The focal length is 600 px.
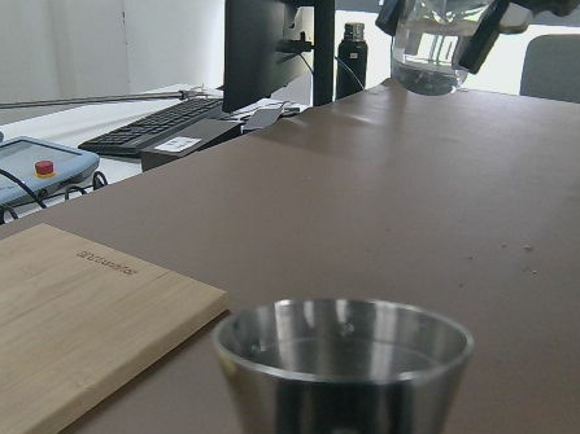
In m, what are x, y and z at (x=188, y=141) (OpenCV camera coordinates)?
(-0.177, -0.132, 1.057)

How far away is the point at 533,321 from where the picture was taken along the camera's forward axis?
500 mm

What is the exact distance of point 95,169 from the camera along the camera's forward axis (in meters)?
1.067

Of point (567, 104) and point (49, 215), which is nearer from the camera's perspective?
point (49, 215)

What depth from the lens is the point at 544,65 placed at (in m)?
2.125

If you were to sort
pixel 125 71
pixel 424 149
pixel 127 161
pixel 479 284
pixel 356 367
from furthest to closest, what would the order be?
pixel 125 71
pixel 127 161
pixel 424 149
pixel 479 284
pixel 356 367

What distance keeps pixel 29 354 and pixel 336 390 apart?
36.4cm

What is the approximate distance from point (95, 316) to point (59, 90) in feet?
7.683

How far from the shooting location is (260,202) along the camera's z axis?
2.362 ft

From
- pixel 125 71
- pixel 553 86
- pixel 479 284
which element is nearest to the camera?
pixel 479 284

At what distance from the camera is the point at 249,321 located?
0.127m

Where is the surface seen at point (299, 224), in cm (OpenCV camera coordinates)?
(1.0, 0.9, 66.4)

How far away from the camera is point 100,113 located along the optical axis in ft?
4.787

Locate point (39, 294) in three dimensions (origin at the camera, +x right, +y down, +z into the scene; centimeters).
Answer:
(-20.3, 6.3, 48.6)

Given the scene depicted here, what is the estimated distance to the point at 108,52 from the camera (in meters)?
2.385

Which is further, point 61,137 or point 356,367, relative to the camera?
point 61,137

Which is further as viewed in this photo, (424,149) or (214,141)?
(214,141)

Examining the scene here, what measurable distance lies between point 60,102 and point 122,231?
79.9cm

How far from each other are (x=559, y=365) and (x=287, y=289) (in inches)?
8.86

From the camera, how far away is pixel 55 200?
96.4 cm

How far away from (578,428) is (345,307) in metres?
0.327

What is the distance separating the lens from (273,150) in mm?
905

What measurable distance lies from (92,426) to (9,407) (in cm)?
5.1
